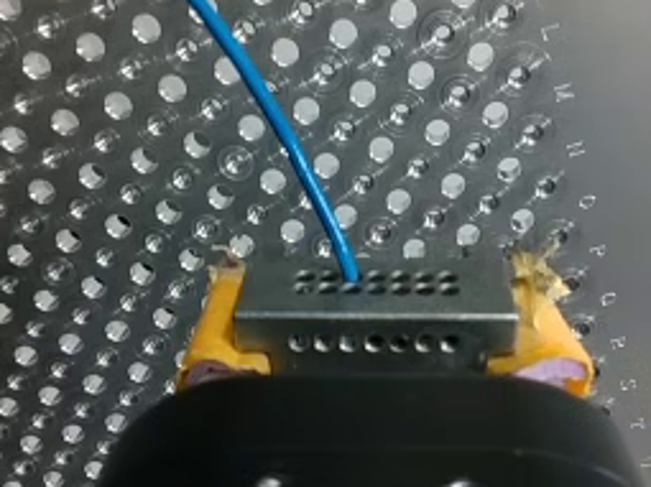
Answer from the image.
Give me the direct distance from the point at column 254, row 52 to the point at column 136, row 177. Use inches. About 2.5 inches.
In terms of depth, which comes first from the camera: the point at column 39, row 421 or the point at column 396, row 11? Should be the point at column 396, row 11.
Please report the distance between the lens and the point at column 254, row 52. Use inches. Roughly 9.9 inches.
What distance separates the point at column 371, row 146 from the camera? Use inches. Estimated at 10.3 inches.
